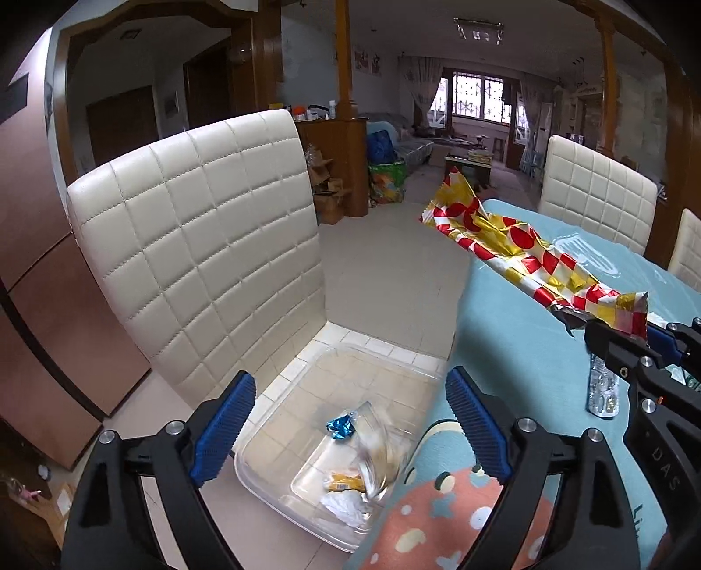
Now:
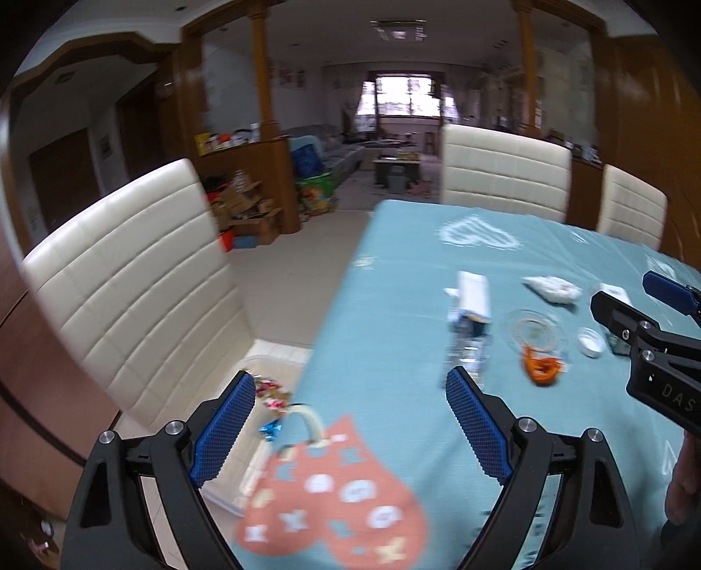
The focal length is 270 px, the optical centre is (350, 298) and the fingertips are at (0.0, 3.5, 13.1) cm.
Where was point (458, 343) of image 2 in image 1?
[596, 367]
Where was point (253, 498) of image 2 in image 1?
[395, 539]
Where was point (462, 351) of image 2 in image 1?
[602, 376]
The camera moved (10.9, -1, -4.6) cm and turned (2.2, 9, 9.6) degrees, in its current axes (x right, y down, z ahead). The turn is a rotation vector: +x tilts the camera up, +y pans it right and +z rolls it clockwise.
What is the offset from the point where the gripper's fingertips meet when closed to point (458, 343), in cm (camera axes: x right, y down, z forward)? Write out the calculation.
Match in image 1: (596, 367)
Lens distortion: too large to triangulate
Depth: about 24.3 cm
Right of the camera: about 10.3 cm
Down from the camera: about 4.4 cm
Offset = (right, down, depth) - fingertips = (10.3, 4.4, 24.3) - (0.0, 3.5, 13.1) = (10.3, 0.9, 11.2) cm
Between the fingers? no
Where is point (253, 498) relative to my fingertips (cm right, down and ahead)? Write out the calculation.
Match in image 1: (395, 539)
Lens distortion: too large to triangulate
Depth: about 15.7 cm
Right of the camera: about -7.6 cm
Down from the camera: about 15.6 cm
Offset = (right, down, depth) - fingertips = (-7.6, 15.6, 15.7) - (0.0, 3.5, 13.1) = (-7.6, 12.1, 2.6) cm
Between the fingers? no
